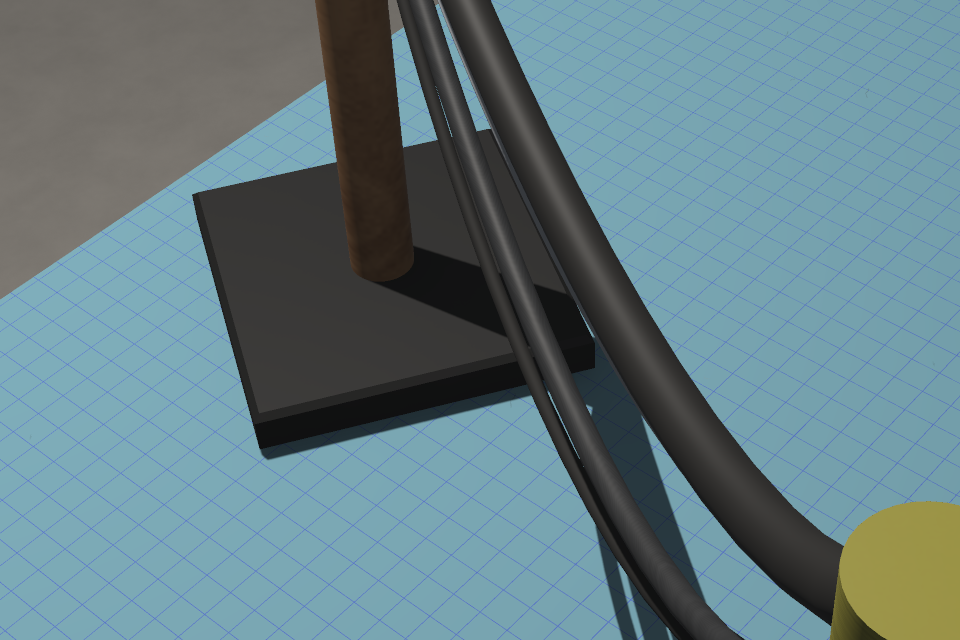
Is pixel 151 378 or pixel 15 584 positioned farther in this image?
pixel 151 378

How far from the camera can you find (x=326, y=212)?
0.608 meters

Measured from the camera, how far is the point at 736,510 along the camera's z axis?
0.248 m

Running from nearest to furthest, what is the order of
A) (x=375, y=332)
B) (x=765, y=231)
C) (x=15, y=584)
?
(x=15, y=584) → (x=375, y=332) → (x=765, y=231)

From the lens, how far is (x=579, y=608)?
50.4cm

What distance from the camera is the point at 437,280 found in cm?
58.1

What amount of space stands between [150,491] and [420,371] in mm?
87

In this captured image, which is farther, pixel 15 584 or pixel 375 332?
pixel 375 332

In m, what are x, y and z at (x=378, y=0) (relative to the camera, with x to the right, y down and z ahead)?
(-0.028, -0.089, 0.514)

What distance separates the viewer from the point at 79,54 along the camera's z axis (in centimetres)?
193.4

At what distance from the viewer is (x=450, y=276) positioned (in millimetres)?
582

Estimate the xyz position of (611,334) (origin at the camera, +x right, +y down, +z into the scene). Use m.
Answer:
(0.021, 0.002, 0.293)

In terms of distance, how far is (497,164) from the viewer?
0.621 metres

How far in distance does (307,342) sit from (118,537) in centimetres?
8.2

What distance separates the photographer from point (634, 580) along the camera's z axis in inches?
12.94

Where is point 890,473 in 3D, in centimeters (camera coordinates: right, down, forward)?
(11.8, 4.4, 53.3)

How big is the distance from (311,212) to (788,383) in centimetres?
16.5

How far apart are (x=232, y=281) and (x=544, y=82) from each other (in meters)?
0.157

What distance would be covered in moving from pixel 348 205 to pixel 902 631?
1.287ft

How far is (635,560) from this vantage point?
31.9cm

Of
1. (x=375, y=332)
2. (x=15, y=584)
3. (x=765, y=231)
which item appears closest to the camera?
(x=15, y=584)

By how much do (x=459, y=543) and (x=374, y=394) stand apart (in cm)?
5.5
